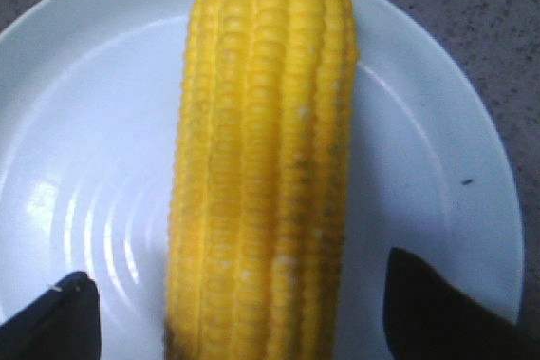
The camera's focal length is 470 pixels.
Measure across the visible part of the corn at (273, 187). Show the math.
Real size ≈ 4.5 cm
Opposite edges: (174, 179), (346, 193)
Size in pixels = √((346 − 174)² + (193 − 179)²) = 173 px
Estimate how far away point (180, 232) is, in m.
0.118
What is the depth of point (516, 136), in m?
0.162
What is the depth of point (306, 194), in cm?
11.1
